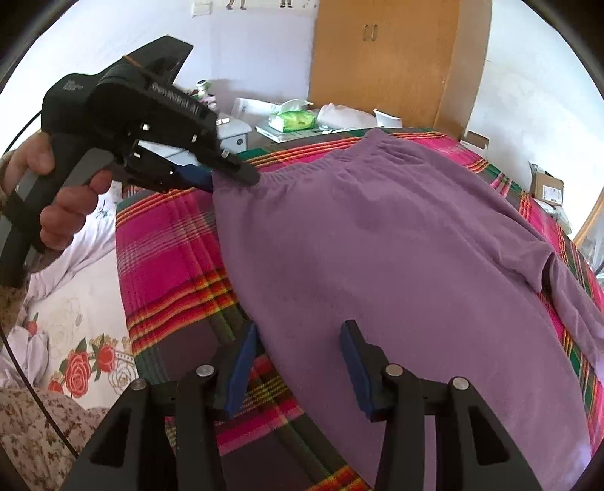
<question>Locate the purple sweater and estimate the distance from the camera (centimeters). Return JSON.</question>
<answer>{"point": [377, 246], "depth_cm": 16.4}</answer>
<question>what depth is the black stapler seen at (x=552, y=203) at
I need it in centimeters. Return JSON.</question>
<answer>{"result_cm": null}</answer>
<question>Tell me how far into the scene the point at (x=498, y=297) sits, measured from the camera. I need it in centimeters. Return JSON.</question>
<answer>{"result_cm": 14.2}</answer>
<question>Find the distance between the point at (x=213, y=327) and the camera. I need it in centimeters. Return JSON.</question>
<answer>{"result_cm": 12.8}</answer>
